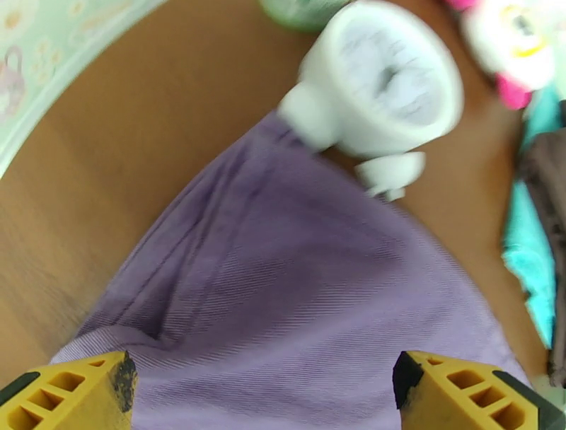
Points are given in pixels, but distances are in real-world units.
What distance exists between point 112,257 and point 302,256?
0.098m

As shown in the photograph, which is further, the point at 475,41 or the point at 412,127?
the point at 475,41

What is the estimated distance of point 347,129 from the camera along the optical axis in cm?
14.0

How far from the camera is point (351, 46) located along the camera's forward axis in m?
0.130

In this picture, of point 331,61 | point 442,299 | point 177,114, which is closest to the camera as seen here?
point 331,61

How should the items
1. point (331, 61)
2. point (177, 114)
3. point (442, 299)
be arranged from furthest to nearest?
point (442, 299) > point (177, 114) > point (331, 61)

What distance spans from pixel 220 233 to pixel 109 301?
0.225ft

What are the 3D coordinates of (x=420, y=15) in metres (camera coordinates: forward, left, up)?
(0.178, -0.129, 0.178)

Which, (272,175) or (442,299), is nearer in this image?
(272,175)

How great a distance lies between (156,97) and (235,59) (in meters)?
0.049

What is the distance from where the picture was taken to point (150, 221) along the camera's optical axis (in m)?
0.140

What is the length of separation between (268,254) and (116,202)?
0.270 feet

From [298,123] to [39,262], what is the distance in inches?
6.34

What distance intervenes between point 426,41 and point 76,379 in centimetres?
22.4

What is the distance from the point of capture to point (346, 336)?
0.509 feet

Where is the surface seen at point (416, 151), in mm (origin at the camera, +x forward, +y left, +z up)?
(169, -93, 46)

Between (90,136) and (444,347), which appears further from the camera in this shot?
(444,347)

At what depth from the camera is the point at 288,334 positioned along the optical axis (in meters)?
0.148

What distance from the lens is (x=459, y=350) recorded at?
0.174m

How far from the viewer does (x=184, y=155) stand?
0.143 m

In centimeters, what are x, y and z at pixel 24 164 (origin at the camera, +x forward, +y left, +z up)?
(12.4, 14.5, 3.5)

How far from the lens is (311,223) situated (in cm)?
15.1

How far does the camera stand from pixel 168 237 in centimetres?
13.8
